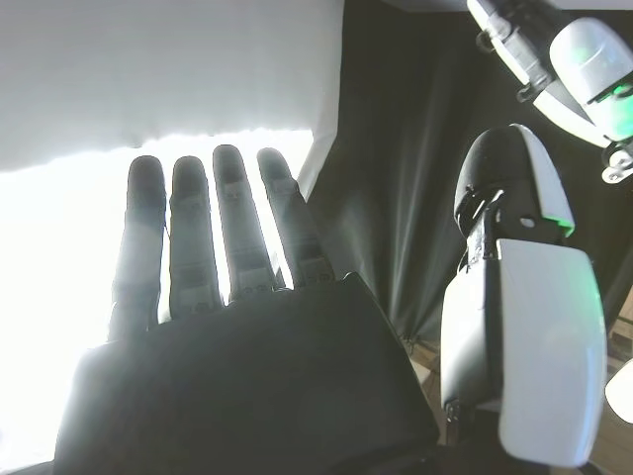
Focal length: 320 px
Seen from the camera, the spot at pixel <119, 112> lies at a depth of 33.3 cm.
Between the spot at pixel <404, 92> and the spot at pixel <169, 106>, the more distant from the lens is the spot at pixel <404, 92>.
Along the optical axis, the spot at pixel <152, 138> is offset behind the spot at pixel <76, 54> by 8.6 cm.
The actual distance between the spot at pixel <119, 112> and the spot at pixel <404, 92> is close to 56.3 cm.
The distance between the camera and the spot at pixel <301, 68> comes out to 47.4 cm.
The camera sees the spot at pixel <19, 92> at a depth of 27.1 cm.
